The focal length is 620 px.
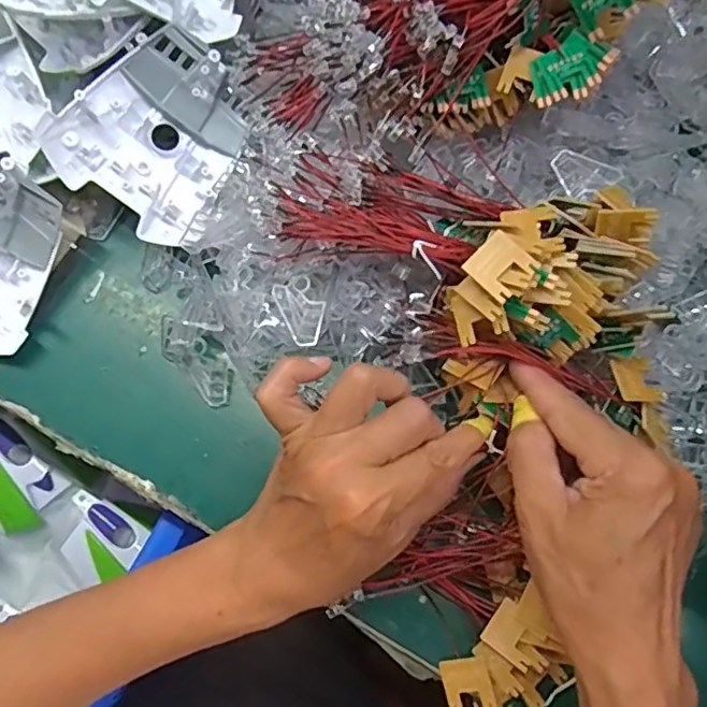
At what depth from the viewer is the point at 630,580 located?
23.1cm

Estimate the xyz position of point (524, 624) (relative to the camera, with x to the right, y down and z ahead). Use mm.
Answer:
(84, 133, 302)

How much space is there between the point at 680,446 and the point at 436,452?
0.146 m

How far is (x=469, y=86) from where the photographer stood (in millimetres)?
323

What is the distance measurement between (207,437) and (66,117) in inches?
7.69

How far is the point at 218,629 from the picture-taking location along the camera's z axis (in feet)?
0.936

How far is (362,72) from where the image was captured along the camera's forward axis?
31.8 centimetres

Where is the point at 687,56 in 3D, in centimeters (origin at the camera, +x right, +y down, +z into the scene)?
(20.1, -17.9, 37.1)

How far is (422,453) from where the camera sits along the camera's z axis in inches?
10.85

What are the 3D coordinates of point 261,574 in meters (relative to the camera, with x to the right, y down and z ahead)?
(-0.042, 0.101, 0.281)

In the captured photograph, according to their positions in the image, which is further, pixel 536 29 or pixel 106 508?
pixel 106 508

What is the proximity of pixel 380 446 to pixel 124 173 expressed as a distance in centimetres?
22.5

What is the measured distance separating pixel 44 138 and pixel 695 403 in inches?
15.37

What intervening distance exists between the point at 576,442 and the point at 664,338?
0.391ft

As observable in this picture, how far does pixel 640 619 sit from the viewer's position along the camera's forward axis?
0.233m

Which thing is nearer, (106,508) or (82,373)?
(82,373)

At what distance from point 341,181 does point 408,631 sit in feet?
0.782

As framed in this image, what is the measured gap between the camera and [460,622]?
0.320m

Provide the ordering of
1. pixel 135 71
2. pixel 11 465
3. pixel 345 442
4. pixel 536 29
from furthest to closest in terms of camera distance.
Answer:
1. pixel 11 465
2. pixel 135 71
3. pixel 536 29
4. pixel 345 442

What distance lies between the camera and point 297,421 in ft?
0.927

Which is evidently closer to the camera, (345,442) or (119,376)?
(345,442)

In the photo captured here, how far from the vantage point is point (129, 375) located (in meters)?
0.363

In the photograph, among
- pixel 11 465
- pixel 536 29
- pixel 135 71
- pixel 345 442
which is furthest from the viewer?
pixel 11 465
